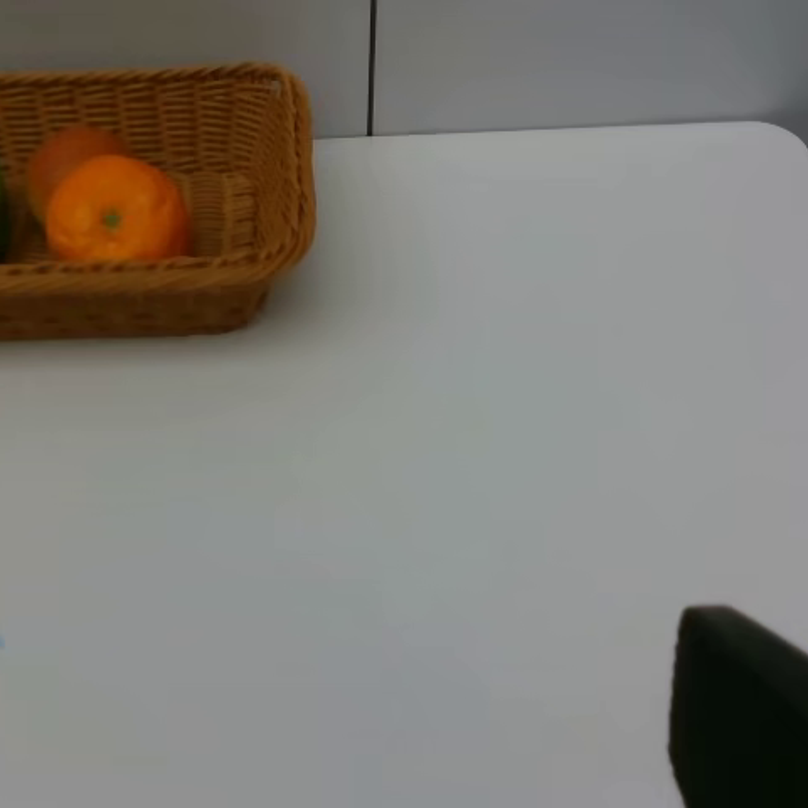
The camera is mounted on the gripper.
Question: is the gripper right of the light basket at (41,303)
True or false?
Answer: True

Question: Distance the end effector must still advance to draw level with the light basket? Report lengths in mm.
Answer: 395

